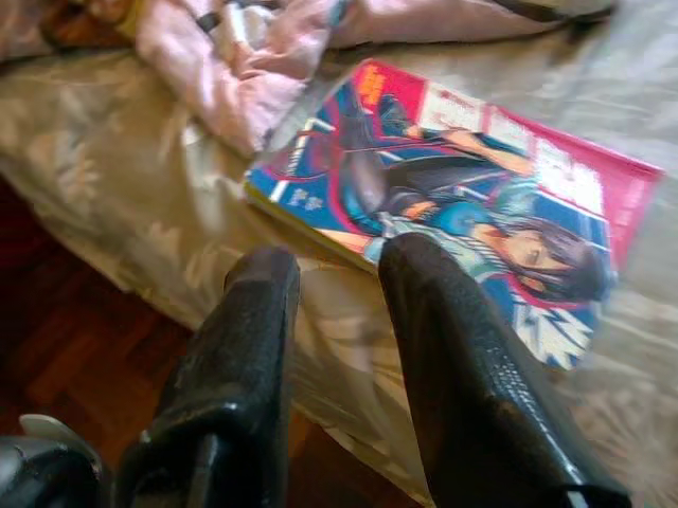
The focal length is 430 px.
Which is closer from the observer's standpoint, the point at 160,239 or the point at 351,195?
the point at 351,195

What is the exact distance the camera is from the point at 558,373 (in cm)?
22.0

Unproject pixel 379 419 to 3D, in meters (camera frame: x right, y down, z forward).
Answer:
(0.029, 0.109, 0.272)

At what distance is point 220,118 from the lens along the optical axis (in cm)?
29.6

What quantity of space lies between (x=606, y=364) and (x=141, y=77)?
1.256 feet

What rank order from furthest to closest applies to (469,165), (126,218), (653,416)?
(126,218) > (469,165) > (653,416)

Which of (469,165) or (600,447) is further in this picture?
(469,165)

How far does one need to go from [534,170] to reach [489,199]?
3.8 centimetres

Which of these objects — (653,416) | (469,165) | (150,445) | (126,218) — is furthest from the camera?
(126,218)

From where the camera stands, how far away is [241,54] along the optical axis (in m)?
0.309

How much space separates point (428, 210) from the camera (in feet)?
0.832

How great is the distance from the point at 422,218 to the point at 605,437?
0.481ft

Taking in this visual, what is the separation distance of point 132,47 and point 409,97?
0.242 meters

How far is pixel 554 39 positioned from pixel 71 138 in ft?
1.297

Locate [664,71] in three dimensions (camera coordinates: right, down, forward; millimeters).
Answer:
(239, -131, 303)

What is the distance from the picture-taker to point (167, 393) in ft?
0.221

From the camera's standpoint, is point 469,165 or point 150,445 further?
point 469,165

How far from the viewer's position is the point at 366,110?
29.4cm

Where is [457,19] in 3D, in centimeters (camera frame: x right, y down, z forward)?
(9.3, -17.5, 31.7)

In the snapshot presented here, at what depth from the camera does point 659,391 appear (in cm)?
21.1

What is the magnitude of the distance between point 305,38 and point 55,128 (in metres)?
0.226

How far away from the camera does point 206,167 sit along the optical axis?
0.968 feet

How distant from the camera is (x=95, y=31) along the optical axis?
35.0 cm
